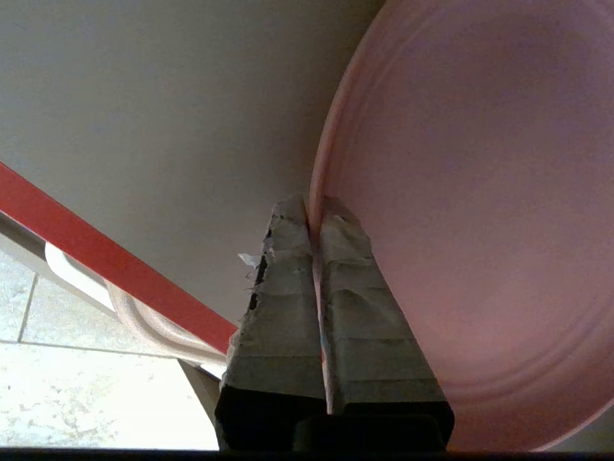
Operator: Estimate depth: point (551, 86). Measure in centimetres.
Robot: 19.1
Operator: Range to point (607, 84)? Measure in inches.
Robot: 7.8
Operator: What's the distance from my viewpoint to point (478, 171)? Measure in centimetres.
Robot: 19.2
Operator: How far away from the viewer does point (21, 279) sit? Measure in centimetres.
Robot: 50.5
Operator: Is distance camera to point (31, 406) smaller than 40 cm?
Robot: No.
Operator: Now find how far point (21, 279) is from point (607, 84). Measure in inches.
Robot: 23.9
